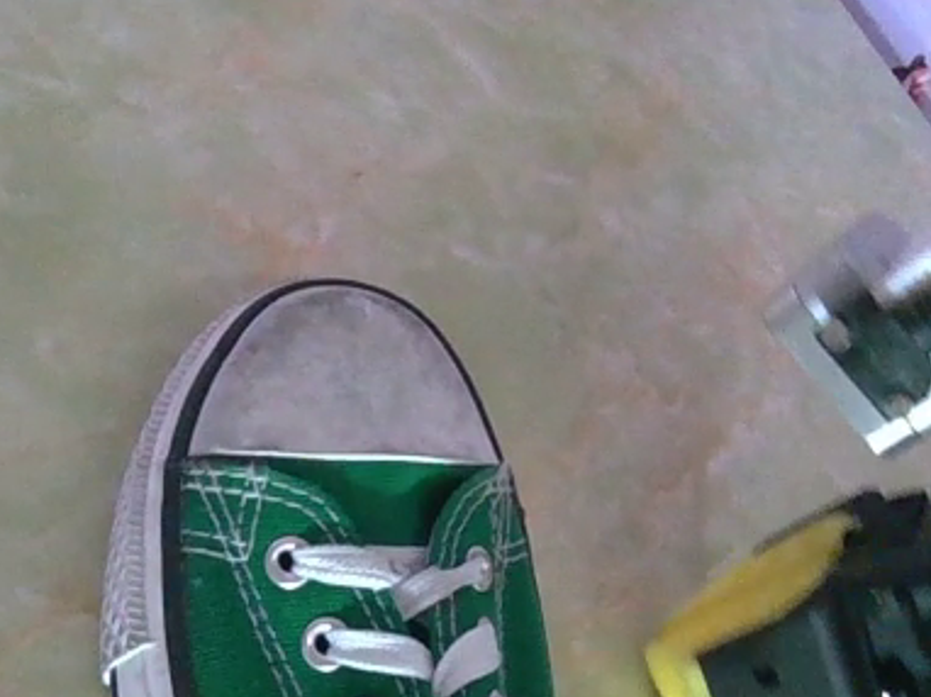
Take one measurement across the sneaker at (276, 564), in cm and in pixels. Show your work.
Physical size ≈ 9.0 cm
Endpoints: (102, 614), (515, 498)
Size in pixels = √((515 - 102)² + (614 - 498)²) = 429 px
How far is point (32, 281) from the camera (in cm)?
22.0
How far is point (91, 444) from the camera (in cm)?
20.9
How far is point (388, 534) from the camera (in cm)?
19.3
